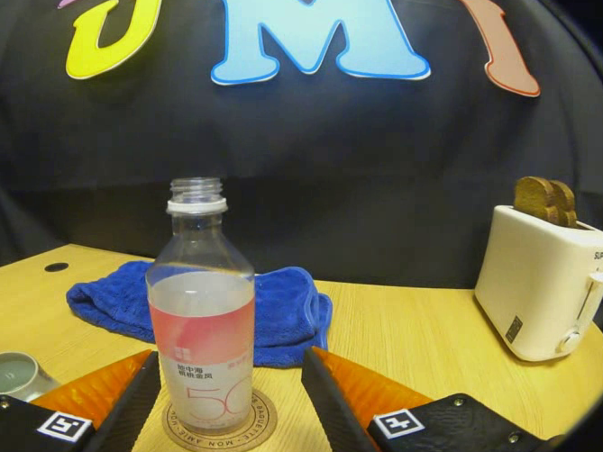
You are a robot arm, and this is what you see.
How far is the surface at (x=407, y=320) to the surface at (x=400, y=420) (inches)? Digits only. 12.0
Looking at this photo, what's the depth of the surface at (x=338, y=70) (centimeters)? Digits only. 38.9
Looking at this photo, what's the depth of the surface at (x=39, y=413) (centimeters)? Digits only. 4.2
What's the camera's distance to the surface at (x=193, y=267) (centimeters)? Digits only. 12.1
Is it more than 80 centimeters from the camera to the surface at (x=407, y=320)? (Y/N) N.
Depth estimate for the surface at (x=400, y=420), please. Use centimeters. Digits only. 7.0
